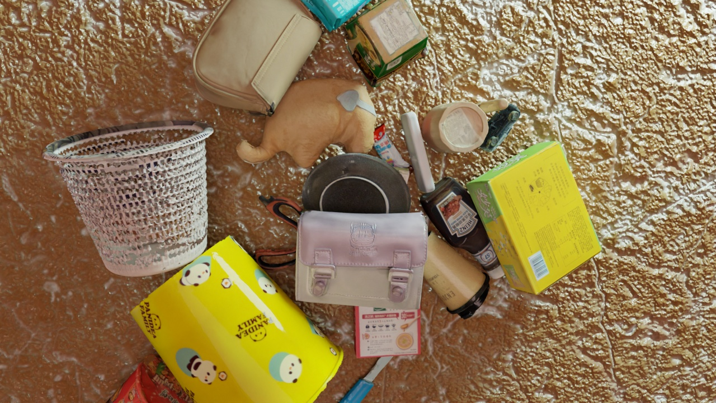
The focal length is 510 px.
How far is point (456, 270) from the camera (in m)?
0.82
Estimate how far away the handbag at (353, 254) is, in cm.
80.0
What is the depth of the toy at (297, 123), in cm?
81.8
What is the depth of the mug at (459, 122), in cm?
83.0
